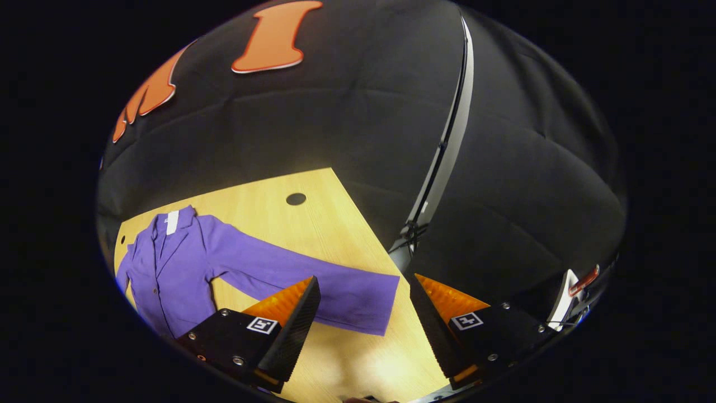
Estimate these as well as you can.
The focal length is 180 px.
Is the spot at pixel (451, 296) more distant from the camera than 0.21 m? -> No
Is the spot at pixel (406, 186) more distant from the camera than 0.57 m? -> Yes
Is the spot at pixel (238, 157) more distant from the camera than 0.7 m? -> No
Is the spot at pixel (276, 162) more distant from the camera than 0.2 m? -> Yes
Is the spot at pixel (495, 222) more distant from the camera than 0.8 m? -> No
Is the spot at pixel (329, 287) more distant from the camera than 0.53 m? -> No
